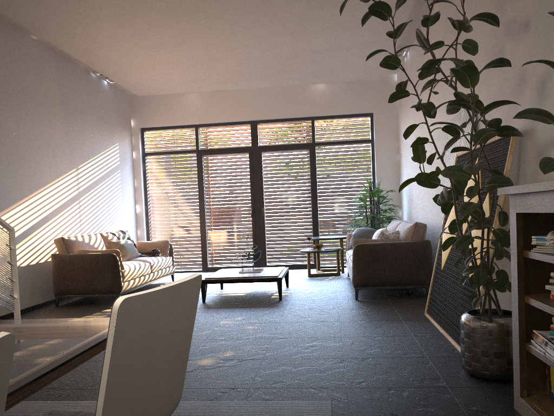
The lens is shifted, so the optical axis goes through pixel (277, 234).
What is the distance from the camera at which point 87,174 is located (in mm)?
7629

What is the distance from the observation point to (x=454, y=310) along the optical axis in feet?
12.9

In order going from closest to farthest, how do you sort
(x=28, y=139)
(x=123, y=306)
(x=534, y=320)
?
(x=123, y=306) → (x=534, y=320) → (x=28, y=139)

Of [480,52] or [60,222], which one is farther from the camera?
[60,222]

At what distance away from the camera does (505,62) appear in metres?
2.61

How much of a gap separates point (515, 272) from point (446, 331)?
5.72 ft

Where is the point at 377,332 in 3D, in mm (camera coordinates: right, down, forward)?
(886, 868, 4228)

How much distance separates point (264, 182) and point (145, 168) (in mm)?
2403

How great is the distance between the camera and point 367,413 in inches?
101

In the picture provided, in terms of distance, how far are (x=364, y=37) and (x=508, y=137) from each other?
369 cm

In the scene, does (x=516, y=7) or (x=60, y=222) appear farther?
(x=60, y=222)

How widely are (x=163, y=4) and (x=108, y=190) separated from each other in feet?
12.9

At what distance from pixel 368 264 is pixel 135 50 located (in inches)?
168

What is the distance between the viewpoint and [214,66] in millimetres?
7477

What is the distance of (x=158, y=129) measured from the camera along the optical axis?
374 inches

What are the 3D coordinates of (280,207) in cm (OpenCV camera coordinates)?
(7, -53, 938)

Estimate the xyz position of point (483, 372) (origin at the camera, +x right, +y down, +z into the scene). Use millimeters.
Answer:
(1265, 845, 2936)

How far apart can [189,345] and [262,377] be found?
1.86 m

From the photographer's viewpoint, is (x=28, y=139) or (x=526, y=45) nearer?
(x=526, y=45)

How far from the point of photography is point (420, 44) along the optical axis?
9.90ft

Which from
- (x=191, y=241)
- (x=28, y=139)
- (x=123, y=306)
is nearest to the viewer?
(x=123, y=306)

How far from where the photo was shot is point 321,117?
9138mm

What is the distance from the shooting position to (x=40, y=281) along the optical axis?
20.6 feet
